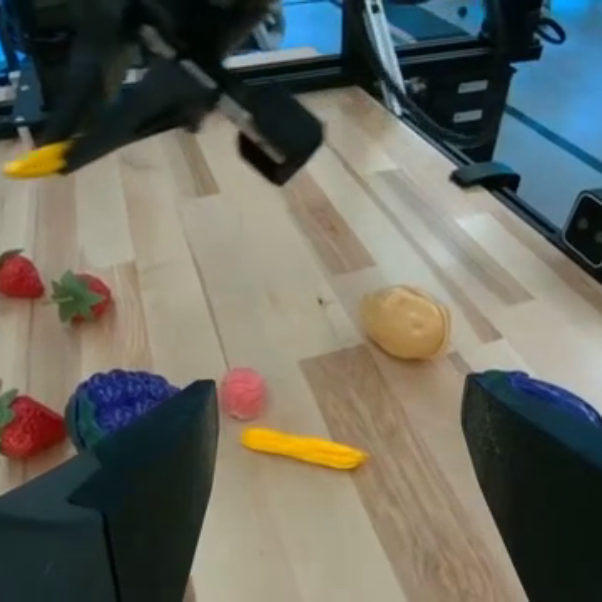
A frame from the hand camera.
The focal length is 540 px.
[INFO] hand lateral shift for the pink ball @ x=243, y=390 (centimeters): left 3.6
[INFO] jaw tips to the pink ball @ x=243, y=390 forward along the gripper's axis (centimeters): 17.3
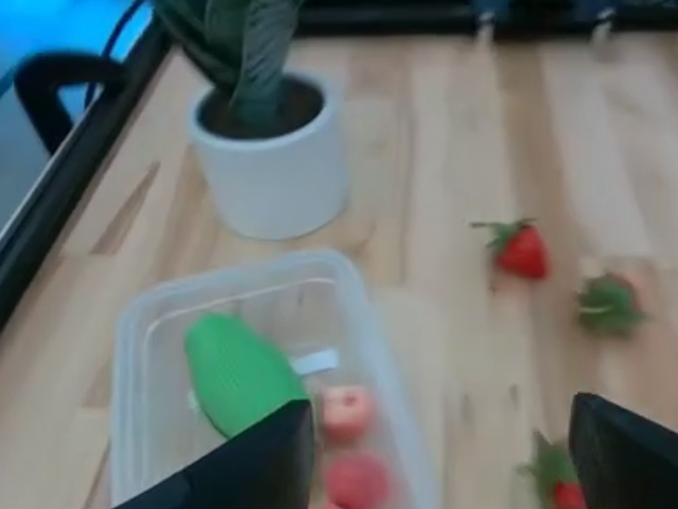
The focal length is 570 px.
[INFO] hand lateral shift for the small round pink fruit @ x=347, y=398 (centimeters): left 2.9
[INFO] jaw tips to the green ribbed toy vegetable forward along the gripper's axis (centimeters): 13.9
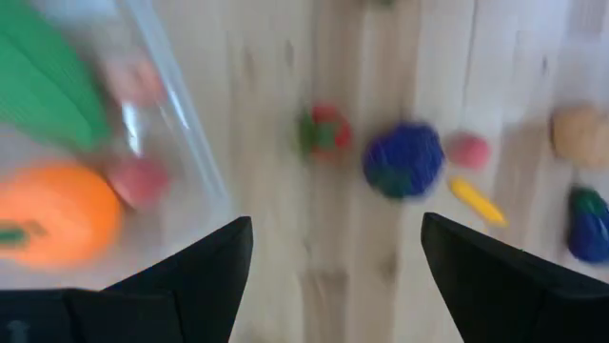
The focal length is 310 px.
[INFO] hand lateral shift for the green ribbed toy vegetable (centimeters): left 12.1
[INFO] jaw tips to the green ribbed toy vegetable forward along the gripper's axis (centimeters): 3.8
